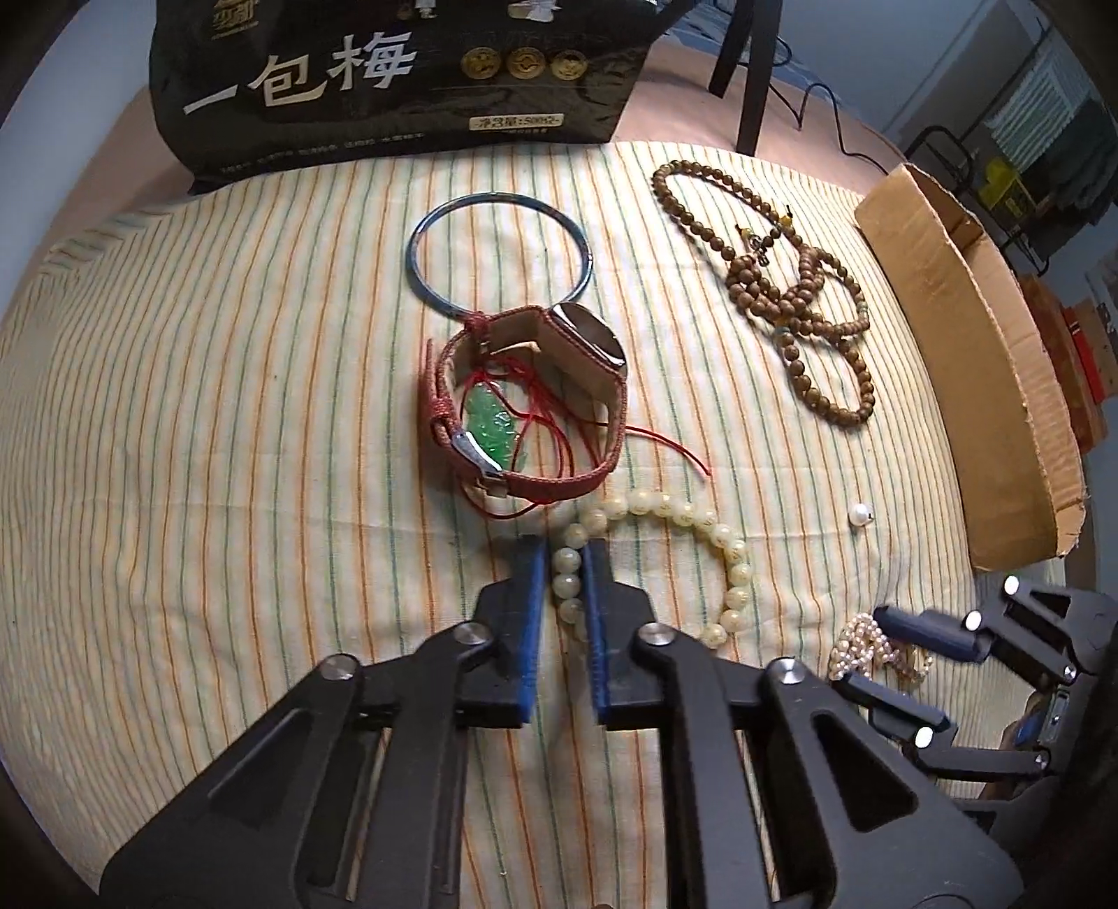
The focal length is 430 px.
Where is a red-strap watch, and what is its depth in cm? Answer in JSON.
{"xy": [568, 333], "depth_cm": 12.4}
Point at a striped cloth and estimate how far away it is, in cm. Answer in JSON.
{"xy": [227, 503], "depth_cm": 10.3}
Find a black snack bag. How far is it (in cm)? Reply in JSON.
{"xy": [560, 74], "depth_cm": 14.2}
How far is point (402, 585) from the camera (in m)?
0.109
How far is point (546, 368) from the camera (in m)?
0.137
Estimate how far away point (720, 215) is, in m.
0.187
